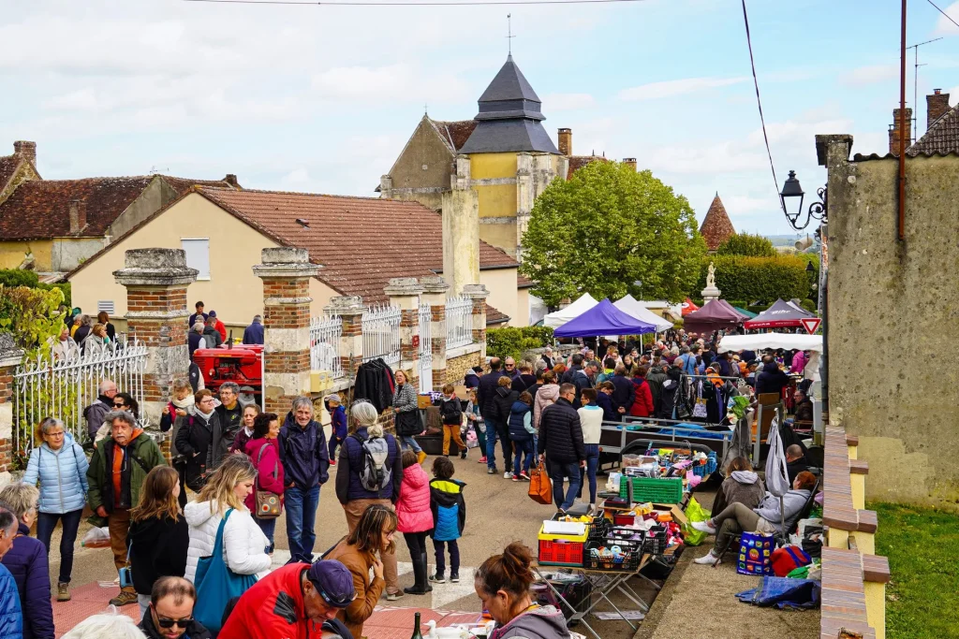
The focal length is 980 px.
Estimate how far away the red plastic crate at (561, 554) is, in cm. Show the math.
Opposite edges: (537, 551), (583, 554)
Physical size ≈ 39.4 cm
Apparent size = √((583 − 537)² + (554 − 551)²) = 46 px
Distance from the camera = focal length × physical size / apparent size = 980 × 39.4 / 46 = 839.4 cm
